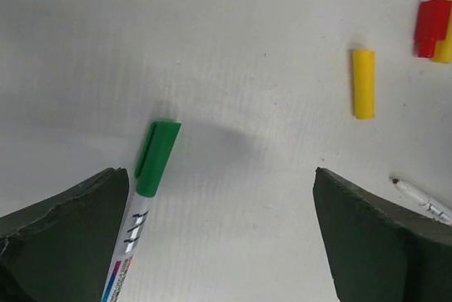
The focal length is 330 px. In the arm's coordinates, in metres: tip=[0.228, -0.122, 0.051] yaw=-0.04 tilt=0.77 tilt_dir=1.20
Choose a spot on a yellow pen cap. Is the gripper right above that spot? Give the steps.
Yellow pen cap: pixel (446, 47)
Spot straight below the gripper: (200, 158)
Offset right in the image ≈ 0.156 m
Offset up in the image ≈ 0.065 m
Image right, in the arm's axes = (cos(yaw), sin(yaw)) = (cos(-0.04), sin(-0.04)) = (0.999, -0.040)
Image up, in the arm's axes = (-sin(yaw), cos(yaw)) = (0.040, 0.999)
Move = offset right × image right + offset up × image up = 0.156 × (0.999, -0.040) + 0.065 × (0.040, 0.999) = (0.158, 0.059) m
Target = tip + move = (0.228, -0.122) + (0.158, 0.059) = (0.386, -0.063) m
Length of the move = √(0.158² + 0.059²) = 0.169 m
Lined up (within 0.02 m)? 0.169 ≥ 0.02, so no
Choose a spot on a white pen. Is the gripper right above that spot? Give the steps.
White pen: pixel (437, 209)
Spot straight below the gripper: (200, 158)
Offset right in the image ≈ 0.170 m
Offset up in the image ≈ -0.045 m
Image right, in the arm's axes = (cos(yaw), sin(yaw)) = (cos(-0.04), sin(-0.04)) = (0.999, -0.040)
Image up, in the arm's axes = (-sin(yaw), cos(yaw)) = (0.040, 0.999)
Move = offset right × image right + offset up × image up = 0.170 × (0.999, -0.040) + (-0.045) × (0.040, 0.999) = (0.168, -0.052) m
Target = tip + move = (0.228, -0.122) + (0.168, -0.052) = (0.396, -0.174) m
Length of the move = √(0.168² + (-0.052)²) = 0.176 m
Lined up (within 0.02 m)? 0.176 ≥ 0.02, so no
